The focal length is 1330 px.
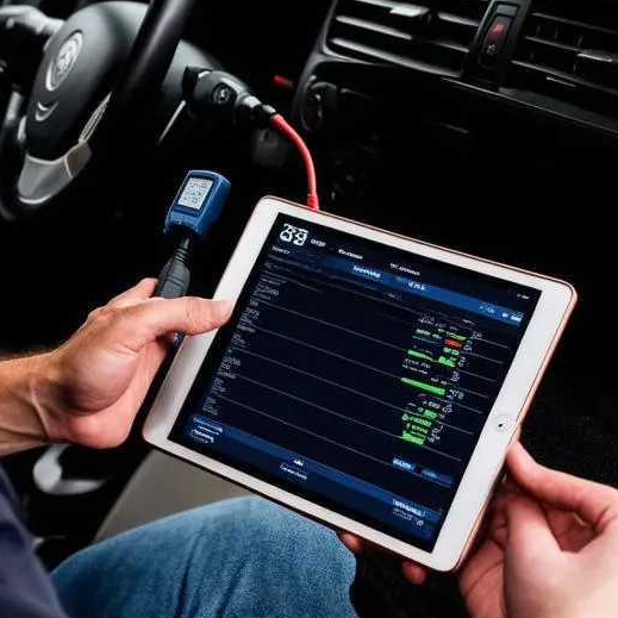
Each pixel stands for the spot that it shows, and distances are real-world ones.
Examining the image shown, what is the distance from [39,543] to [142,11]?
74 cm

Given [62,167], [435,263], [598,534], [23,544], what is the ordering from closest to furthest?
[23,544] → [598,534] → [435,263] → [62,167]

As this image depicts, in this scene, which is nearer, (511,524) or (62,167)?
(511,524)

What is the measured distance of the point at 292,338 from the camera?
3.60 ft

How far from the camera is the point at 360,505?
1.02 metres

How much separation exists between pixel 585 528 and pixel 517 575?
7cm

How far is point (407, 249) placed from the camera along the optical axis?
3.55 ft

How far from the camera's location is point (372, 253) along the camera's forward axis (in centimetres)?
110

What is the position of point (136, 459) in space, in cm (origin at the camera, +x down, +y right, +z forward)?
(21, -24, 187)

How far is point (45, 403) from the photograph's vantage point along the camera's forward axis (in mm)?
1098

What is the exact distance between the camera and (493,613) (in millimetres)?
967

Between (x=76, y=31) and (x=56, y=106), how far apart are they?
0.29ft

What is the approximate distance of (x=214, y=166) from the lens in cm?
159

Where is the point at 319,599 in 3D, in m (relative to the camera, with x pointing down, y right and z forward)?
(0.22, 0.01, 1.06)

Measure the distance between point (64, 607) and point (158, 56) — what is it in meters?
0.53

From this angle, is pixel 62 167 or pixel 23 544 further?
pixel 62 167

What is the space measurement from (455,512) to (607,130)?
0.42m

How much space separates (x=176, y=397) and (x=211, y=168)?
538 mm

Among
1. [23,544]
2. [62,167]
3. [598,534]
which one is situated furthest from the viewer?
[62,167]

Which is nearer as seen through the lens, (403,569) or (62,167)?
(403,569)

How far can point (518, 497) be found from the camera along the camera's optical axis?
0.96 m

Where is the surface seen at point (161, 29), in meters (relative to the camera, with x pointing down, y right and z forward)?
(-0.27, -0.14, 1.29)

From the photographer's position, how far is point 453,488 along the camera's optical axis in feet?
3.23
